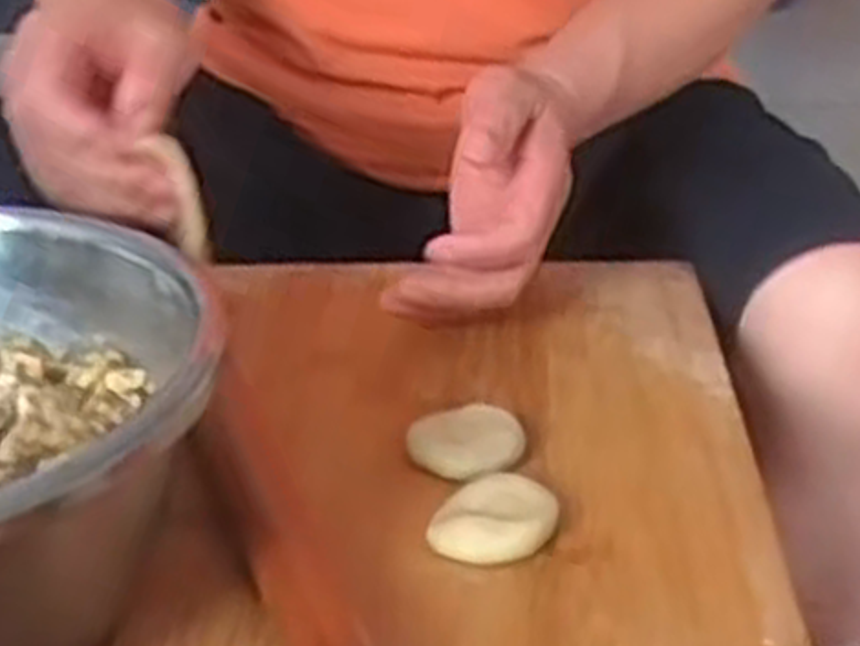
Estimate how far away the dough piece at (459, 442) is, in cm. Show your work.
Opposite edges: (408, 456), (524, 427)
Physical span ≈ 4.9 cm
Apparent span = √((524 − 408)² + (456 − 427)²) = 120 px
Focal length ≈ 1460 px
Distance from the camera = focal length × physical span ÷ apparent span = 1460 × 4.9 ÷ 120 = 59.6 cm
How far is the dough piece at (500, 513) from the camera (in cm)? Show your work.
Opposite edges: (429, 520), (559, 520)
Physical span ≈ 4.9 cm
Apparent span = 559 − 429 = 130 px
Distance from the camera = focal length × physical span ÷ apparent span = 1460 × 4.9 ÷ 130 = 55.0 cm
